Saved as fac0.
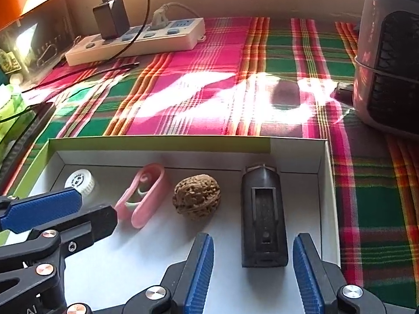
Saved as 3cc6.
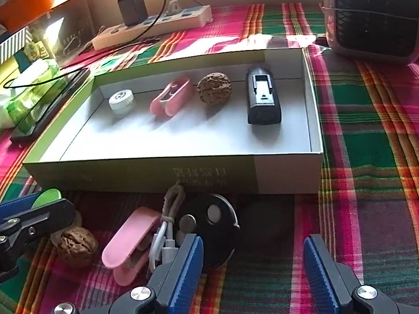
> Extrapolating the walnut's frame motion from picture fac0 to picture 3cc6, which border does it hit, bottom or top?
top
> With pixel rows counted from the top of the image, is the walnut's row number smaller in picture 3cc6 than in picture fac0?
yes
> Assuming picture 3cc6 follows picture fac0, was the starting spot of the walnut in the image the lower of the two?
yes
